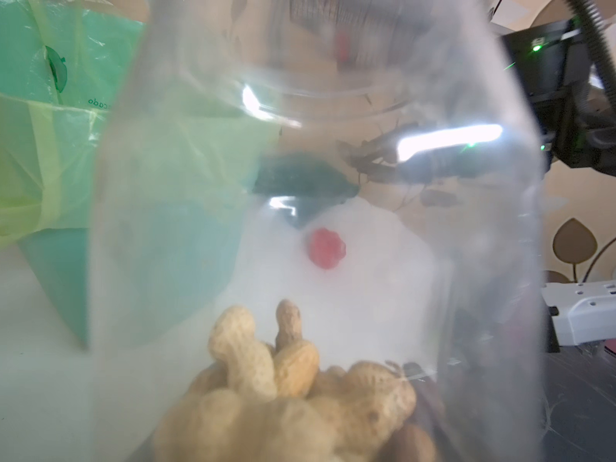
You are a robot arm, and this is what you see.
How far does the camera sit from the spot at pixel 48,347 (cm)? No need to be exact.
27 cm

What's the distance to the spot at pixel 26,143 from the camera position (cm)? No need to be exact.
12 cm

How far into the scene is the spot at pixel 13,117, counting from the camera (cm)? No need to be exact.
12 cm

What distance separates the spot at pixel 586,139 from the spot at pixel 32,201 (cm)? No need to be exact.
43 cm

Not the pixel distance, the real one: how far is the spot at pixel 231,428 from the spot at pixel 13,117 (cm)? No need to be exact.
16 cm

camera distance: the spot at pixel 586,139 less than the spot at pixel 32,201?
no

